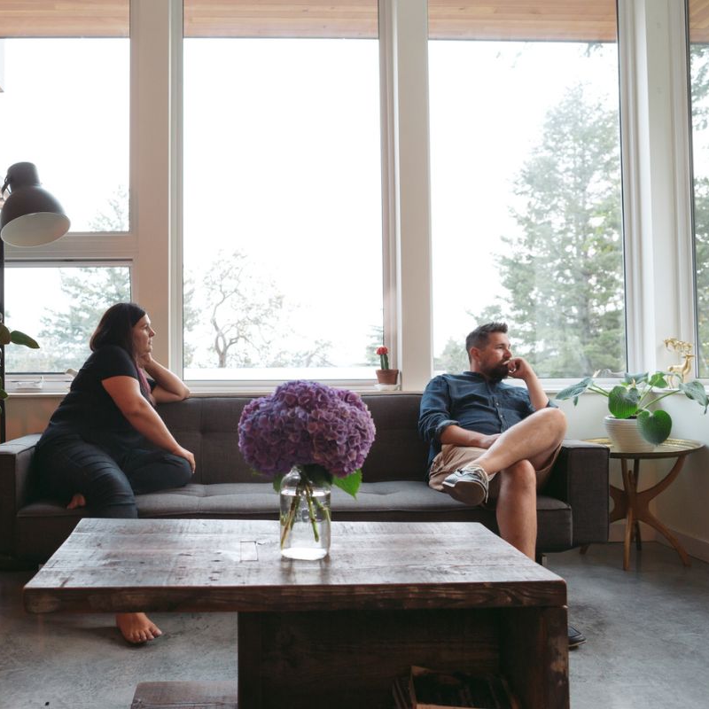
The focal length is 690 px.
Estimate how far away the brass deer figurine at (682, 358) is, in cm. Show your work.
Edge pixels: (675, 337), (682, 382)
Actual size ≈ 22.1 cm
Size in pixels = √((682 − 675)² + (382 − 337)²) = 46 px
Distance = focal length × actual size ÷ size in pixels = 690 × 22.1 ÷ 46 = 331.5 cm
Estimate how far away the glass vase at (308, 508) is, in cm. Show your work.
Edge pixels: (298, 467), (298, 560)
Actual size ≈ 21.2 cm
Size in pixels = 560 − 467 = 93 px
Distance = focal length × actual size ÷ size in pixels = 690 × 21.2 ÷ 93 = 157.3 cm
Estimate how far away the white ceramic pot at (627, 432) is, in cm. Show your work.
Edge pixels: (609, 441), (656, 446)
Actual size ≈ 21.5 cm
Size in pixels = √((656 − 609)² + (446 − 441)²) = 47 px
Distance = focal length × actual size ÷ size in pixels = 690 × 21.5 ÷ 47 = 315.6 cm
